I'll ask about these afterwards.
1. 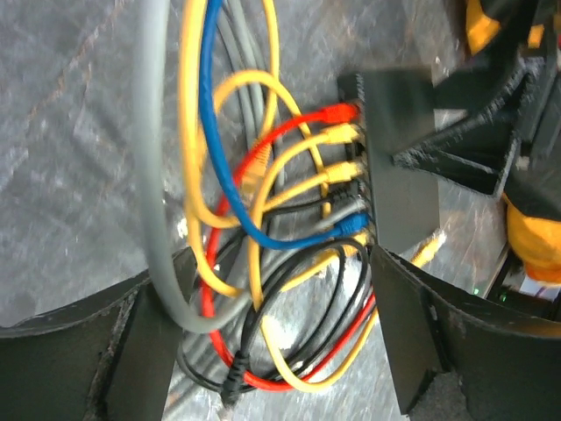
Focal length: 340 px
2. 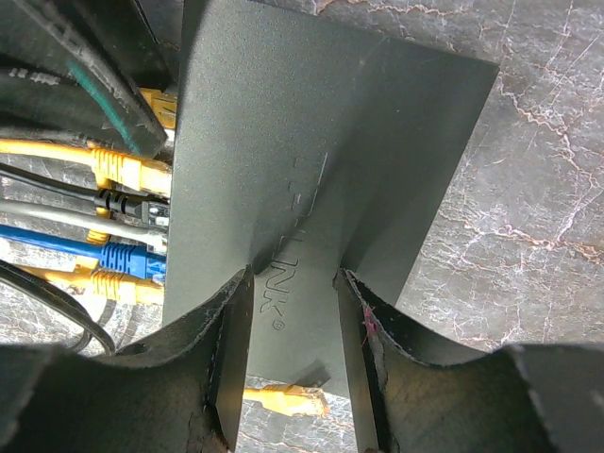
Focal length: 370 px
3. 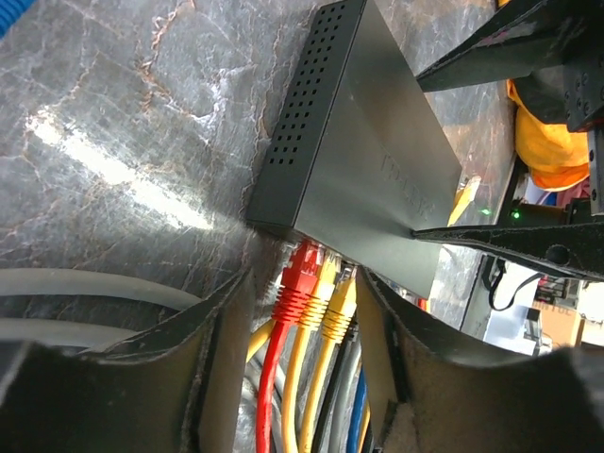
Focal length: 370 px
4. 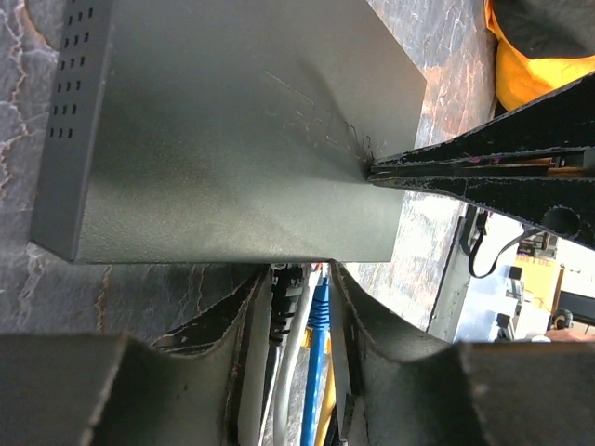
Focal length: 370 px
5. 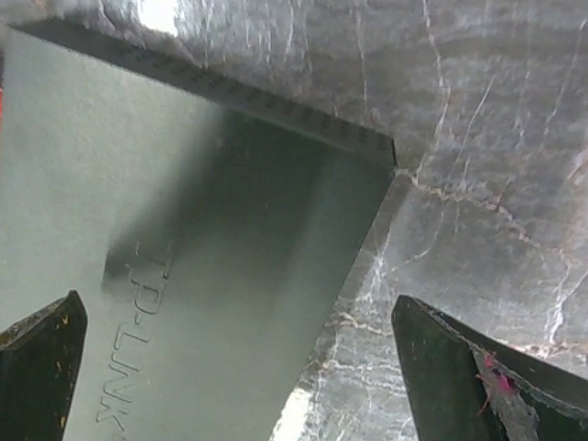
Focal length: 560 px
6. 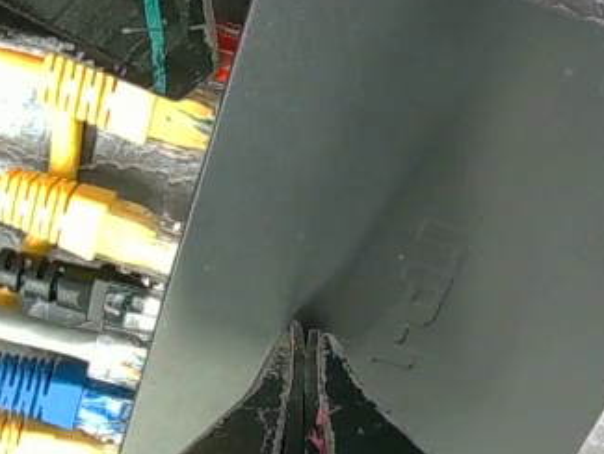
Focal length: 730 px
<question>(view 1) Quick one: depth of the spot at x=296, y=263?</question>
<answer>0.228 meters</answer>
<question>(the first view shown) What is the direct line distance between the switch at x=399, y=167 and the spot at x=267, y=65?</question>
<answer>0.137 meters</answer>
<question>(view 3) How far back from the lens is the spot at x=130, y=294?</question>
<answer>0.112 meters</answer>
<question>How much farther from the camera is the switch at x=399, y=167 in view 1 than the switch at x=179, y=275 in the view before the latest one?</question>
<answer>0.139 meters</answer>
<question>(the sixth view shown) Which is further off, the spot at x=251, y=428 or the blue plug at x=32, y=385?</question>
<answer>the blue plug at x=32, y=385</answer>
